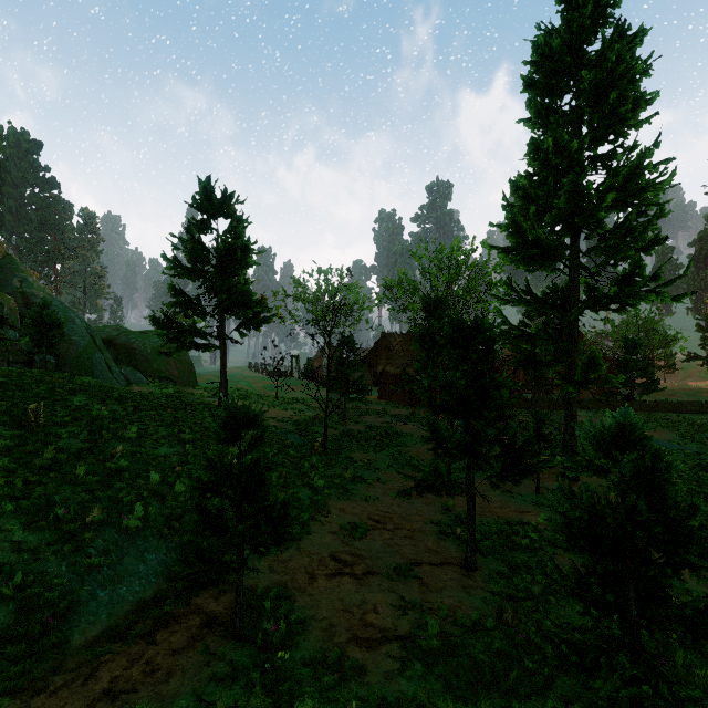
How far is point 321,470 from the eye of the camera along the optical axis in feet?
45.0

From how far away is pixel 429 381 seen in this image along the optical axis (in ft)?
29.3

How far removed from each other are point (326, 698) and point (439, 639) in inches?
84.2

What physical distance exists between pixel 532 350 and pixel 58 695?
30545 millimetres

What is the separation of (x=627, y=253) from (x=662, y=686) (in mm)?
17466

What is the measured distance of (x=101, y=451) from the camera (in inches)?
390

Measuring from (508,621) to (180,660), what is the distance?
5355 millimetres

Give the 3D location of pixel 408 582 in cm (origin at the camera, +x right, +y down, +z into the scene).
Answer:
(117, 489, 758)

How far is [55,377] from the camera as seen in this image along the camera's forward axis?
48.5 feet

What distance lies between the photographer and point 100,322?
260ft

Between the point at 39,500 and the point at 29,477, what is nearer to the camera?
the point at 39,500

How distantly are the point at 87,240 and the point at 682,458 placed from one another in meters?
95.7

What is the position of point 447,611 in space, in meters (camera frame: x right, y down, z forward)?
(1.71, 4.71, 6.48)

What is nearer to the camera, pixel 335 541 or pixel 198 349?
pixel 335 541

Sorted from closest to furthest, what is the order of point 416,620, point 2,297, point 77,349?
point 416,620
point 2,297
point 77,349

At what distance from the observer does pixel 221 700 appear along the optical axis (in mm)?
4215

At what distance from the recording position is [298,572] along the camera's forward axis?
7527mm

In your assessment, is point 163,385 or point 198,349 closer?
point 198,349

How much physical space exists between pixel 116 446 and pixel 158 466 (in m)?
1.43

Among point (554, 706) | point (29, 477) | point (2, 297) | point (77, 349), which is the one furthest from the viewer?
point (77, 349)

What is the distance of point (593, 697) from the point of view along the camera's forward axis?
466 cm

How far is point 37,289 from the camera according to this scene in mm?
21953

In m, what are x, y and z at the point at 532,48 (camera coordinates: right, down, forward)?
(8.24, -14.11, 16.33)
